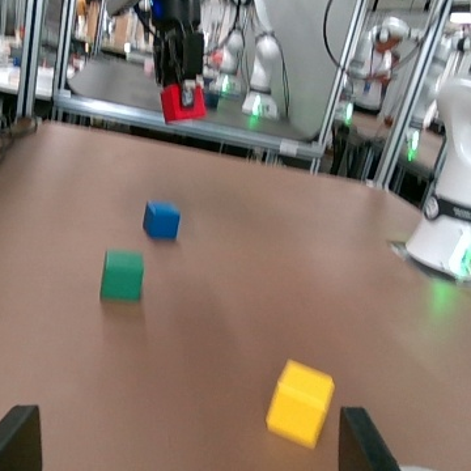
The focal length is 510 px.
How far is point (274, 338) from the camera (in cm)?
66.8
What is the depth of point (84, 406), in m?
0.477
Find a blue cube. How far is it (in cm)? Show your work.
Position in the image: (161, 220)
Edges: (161, 202), (161, 240)
Apparent span = 240 - 202 = 38 px
Real span ≈ 6.8 cm
Distance from the camera = focal length · real span / apparent span = 510 · 6.8 / 38 = 91.3 cm
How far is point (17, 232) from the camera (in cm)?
79.3
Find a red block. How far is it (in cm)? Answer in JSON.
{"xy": [172, 107], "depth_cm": 70.7}
